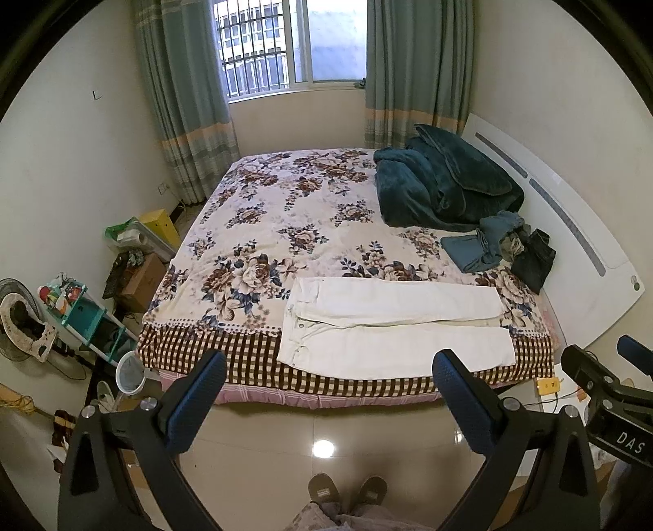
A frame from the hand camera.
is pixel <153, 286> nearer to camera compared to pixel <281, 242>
No.
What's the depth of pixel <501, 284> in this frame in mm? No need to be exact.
887
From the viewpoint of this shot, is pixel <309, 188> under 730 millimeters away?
No.
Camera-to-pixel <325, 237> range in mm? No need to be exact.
1082
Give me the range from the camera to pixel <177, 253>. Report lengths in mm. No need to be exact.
1062
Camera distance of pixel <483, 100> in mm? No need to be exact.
1239
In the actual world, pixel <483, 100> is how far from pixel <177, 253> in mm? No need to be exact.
2253
